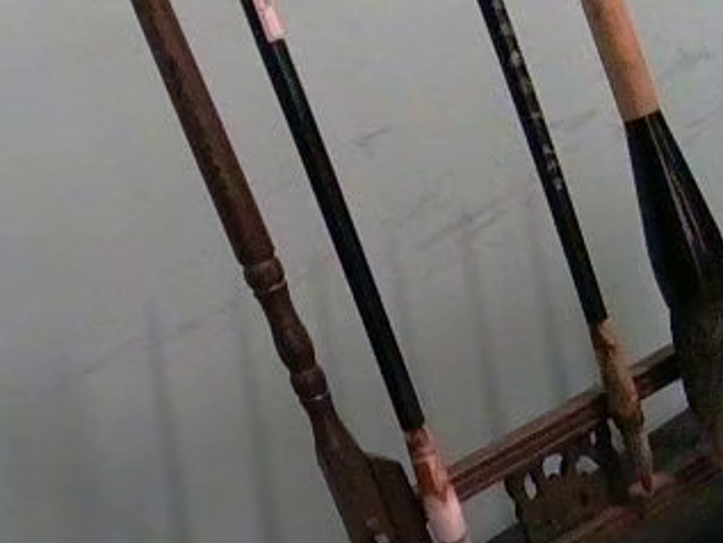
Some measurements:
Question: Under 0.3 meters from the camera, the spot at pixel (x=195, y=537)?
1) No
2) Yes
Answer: 1)

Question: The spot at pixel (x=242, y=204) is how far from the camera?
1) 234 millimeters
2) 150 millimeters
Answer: 1)

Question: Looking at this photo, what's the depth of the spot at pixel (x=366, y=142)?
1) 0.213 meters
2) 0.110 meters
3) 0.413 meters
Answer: 3)

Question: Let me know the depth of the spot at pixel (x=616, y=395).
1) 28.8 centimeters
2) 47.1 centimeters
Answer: 1)

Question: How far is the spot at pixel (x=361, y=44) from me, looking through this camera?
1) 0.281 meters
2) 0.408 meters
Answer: 2)

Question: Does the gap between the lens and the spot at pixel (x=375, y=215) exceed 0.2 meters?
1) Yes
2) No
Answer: 1)

